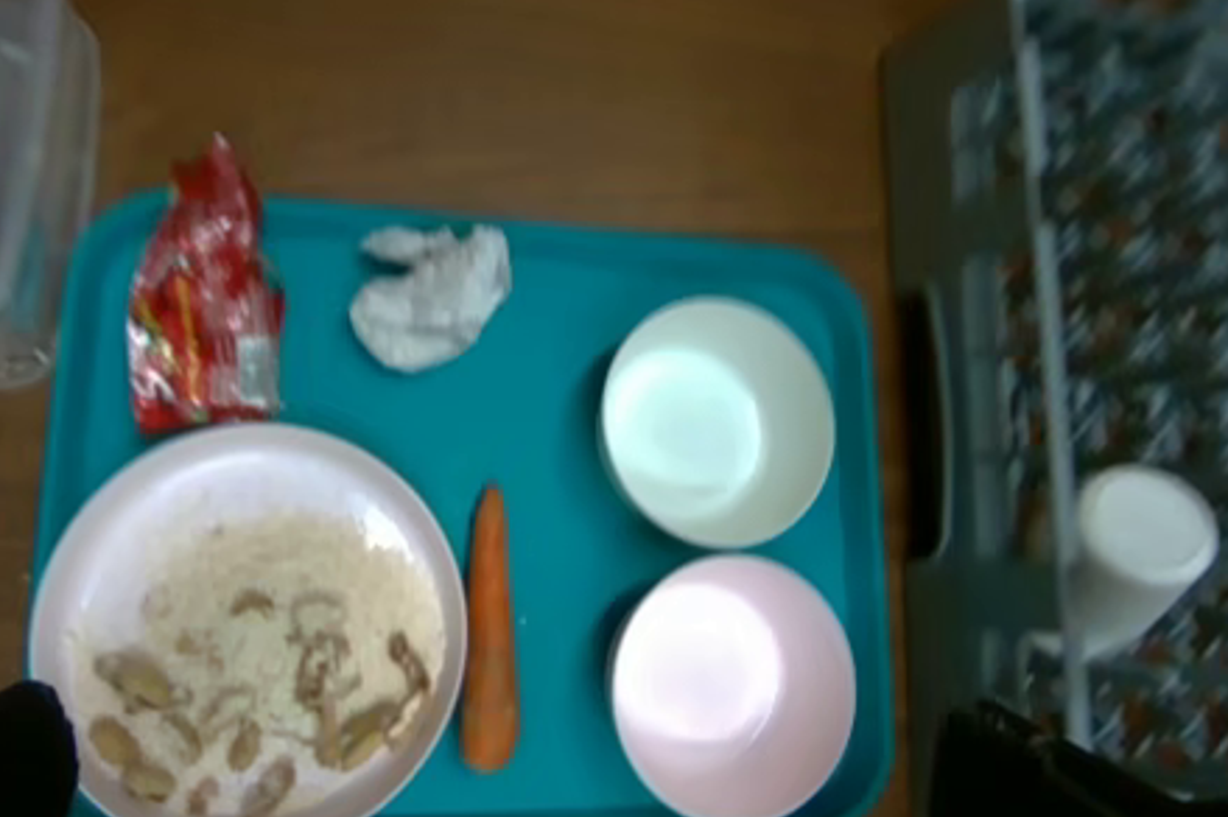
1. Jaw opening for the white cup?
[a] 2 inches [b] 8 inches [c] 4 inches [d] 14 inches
a
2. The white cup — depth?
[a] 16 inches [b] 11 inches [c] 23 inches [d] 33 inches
a
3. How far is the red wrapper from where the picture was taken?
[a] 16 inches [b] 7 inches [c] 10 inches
a
